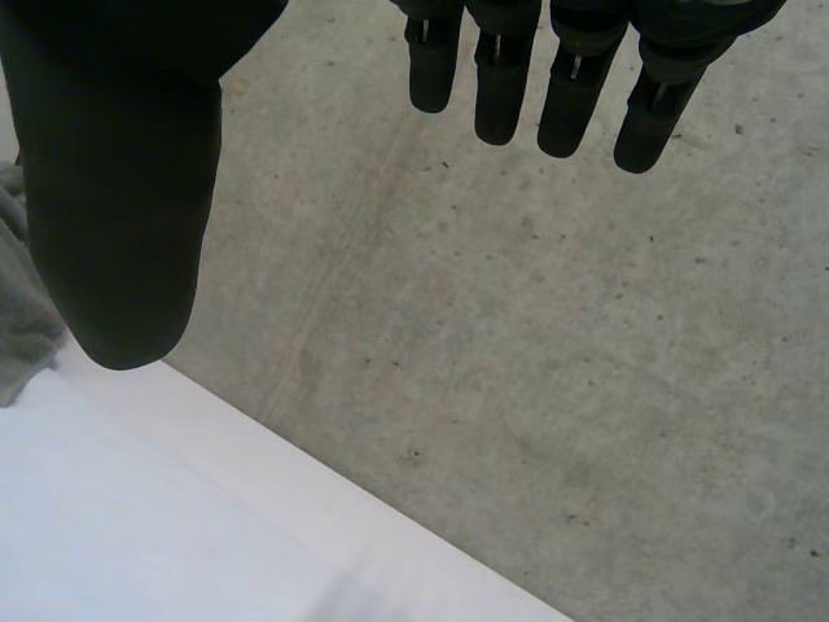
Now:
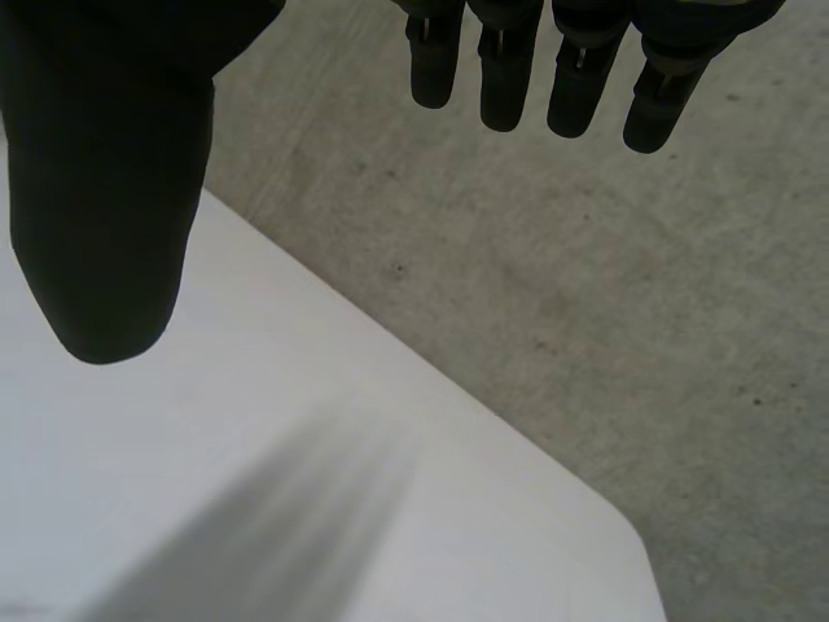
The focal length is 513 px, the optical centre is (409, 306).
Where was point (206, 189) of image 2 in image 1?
[218, 396]
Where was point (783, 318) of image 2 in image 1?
[811, 460]
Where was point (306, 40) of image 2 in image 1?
[304, 255]
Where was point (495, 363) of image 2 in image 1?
[528, 542]
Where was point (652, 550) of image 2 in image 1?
out of view
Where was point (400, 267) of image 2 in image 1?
[417, 453]
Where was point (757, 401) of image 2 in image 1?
[813, 552]
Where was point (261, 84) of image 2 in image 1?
[266, 297]
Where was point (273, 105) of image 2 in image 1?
[279, 314]
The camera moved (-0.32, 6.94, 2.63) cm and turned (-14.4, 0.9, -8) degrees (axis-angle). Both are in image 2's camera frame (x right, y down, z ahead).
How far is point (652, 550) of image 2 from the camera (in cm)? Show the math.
Match in image 1: out of view, so can't triangulate
Depth ≈ 64.9 cm
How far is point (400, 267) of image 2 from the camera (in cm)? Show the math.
Match in image 1: (417, 453)
Lens distortion: small
Corrected for the turn = (417, 453) rotated by (14.4, -0.9, 8) degrees = (398, 320)
Disparity in y = 320 - 267 = 53 px
Pixels from centre = 320 - 306 = 14 px
Depth = (focal length · move down - pixels from centre · move ahead) / disparity = (513 · 6.94 - 14 · 2.63) / 53 = (3560.22 - 36.82) / 53 = 3523.4 / 53 = 66.5 cm
